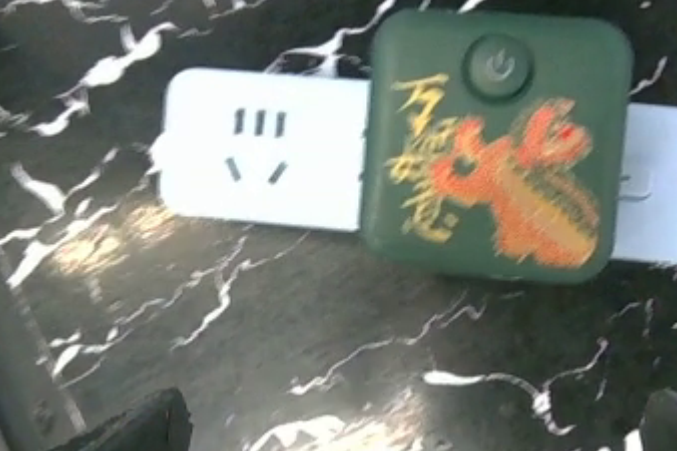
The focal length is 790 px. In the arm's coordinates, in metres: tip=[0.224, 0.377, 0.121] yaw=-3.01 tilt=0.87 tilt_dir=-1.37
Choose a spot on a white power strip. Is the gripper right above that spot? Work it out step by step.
White power strip: at (257, 147)
Going straight down, the gripper lands at: (447, 363)
Error right in the image ≈ -0.054 m
Error up in the image ≈ 0.067 m
Image right, in the arm's axes = (cos(yaw), sin(yaw)) = (cos(-3.01), sin(-3.01)) = (-0.991, -0.131)
Image up, in the arm's axes = (-sin(yaw), cos(yaw)) = (0.131, -0.991)
Move = error right * image right + error up * image up = -0.054 * (-0.991, -0.131) + 0.067 * (0.131, -0.991) = (0.062, -0.059) m
Goal = tip + move = (0.224, 0.377) + (0.062, -0.059) = (0.286, 0.318) m
Distance to move = sqrt(0.062^2 + (-0.059)^2) = 0.086 m
Lined up (within 0.02 m)? 0.086 >= 0.02, so no
